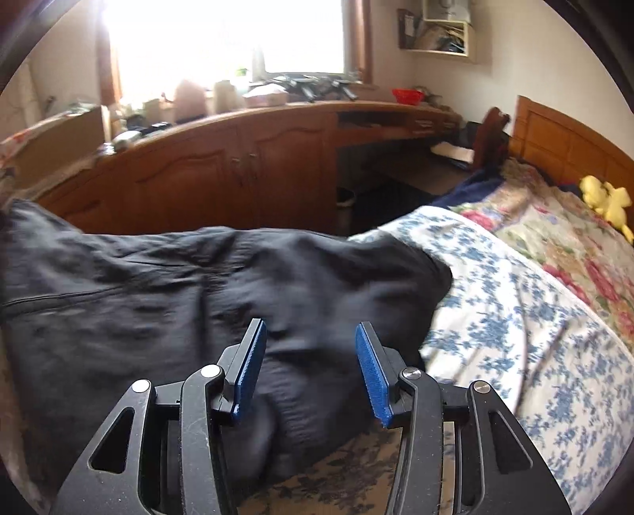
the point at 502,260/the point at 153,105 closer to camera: The point at 502,260
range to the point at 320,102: 796 mm
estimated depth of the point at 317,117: 772 mm
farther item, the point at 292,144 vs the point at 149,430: The point at 292,144
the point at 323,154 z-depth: 878 mm
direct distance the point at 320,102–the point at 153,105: 644 mm
